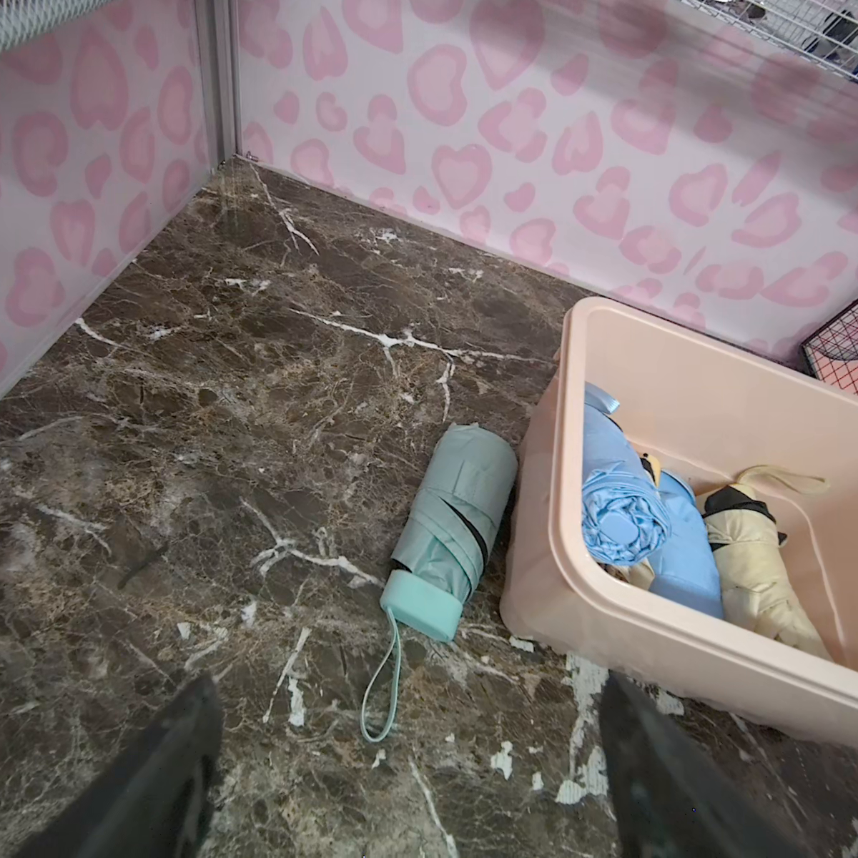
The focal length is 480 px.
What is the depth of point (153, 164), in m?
0.505
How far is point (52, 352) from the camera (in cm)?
39.2
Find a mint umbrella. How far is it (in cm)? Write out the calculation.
Location: (450, 521)
Endpoints: (393, 570), (466, 600)
Size in pixels = √((466 - 393)² + (600 - 570)²) = 79 px
Actual size ≈ 5.4 cm
Depth = focal length × actual size / size in pixels = 480 × 5.4 / 79 = 32.8 cm
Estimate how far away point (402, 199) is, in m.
0.606
